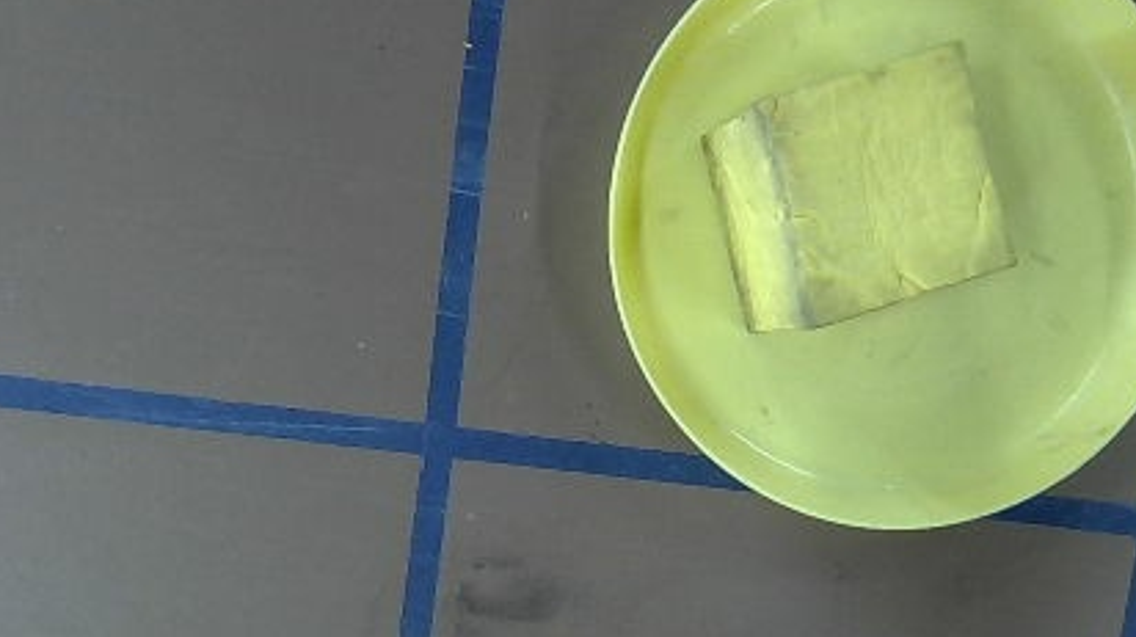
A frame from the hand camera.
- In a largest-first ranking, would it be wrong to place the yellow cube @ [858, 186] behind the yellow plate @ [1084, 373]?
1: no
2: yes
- 1
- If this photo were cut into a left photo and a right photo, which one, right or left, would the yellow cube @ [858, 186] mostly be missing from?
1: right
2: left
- 2
